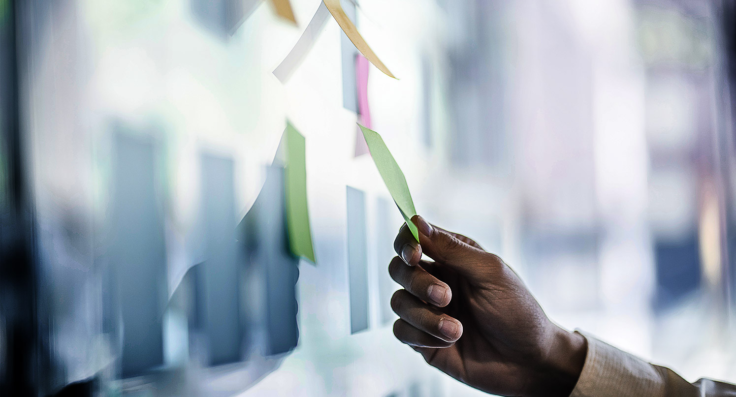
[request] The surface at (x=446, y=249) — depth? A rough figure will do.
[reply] 324 mm
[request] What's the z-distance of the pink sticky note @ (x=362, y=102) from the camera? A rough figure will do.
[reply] 348 mm
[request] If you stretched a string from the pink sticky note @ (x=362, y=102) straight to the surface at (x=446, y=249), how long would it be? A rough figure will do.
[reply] 112 mm
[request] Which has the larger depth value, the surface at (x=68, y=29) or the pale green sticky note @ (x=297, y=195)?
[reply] the pale green sticky note @ (x=297, y=195)
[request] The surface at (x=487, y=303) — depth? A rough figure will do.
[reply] 350 mm
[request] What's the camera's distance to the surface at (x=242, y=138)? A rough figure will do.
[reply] 289 mm
